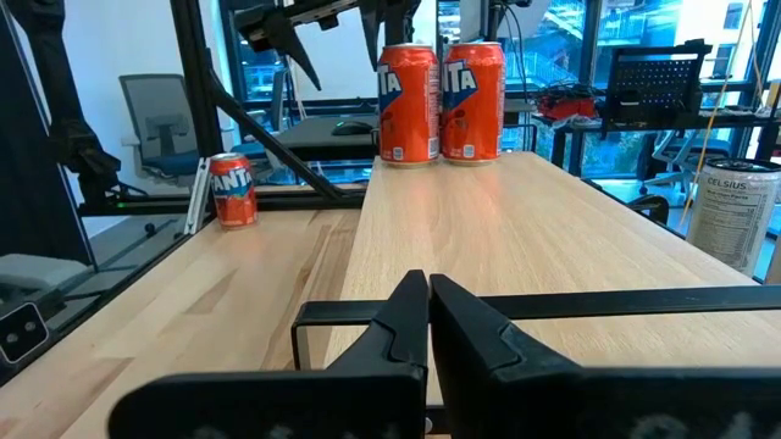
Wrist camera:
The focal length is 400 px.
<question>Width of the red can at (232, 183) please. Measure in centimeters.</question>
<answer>Probably around 6.6 centimeters.</answer>
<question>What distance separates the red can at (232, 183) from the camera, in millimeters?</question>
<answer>The red can at (232, 183) sits about 671 millimeters away.</answer>
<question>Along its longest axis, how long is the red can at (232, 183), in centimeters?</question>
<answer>Maybe 13.0 centimeters.</answer>
